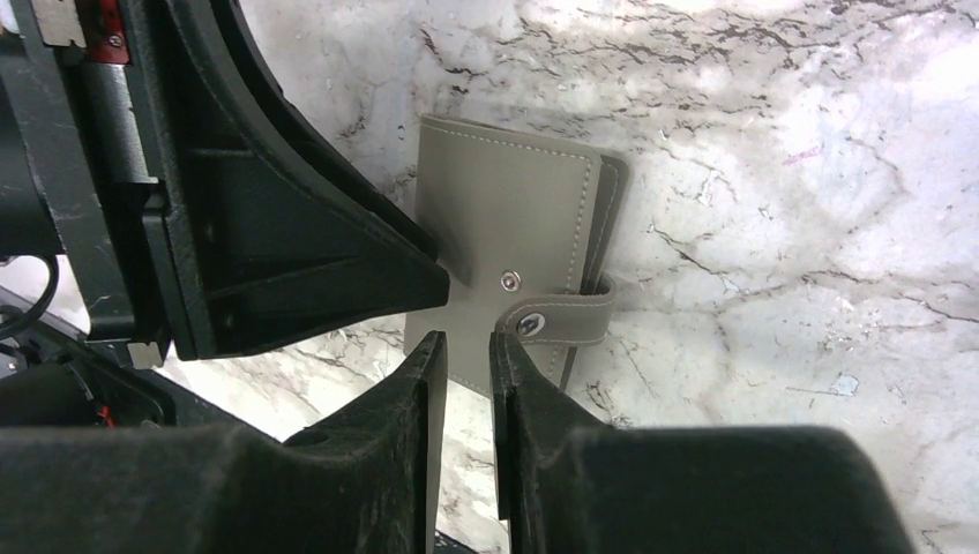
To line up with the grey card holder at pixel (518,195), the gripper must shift right.
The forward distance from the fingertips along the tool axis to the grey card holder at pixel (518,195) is 5 cm.
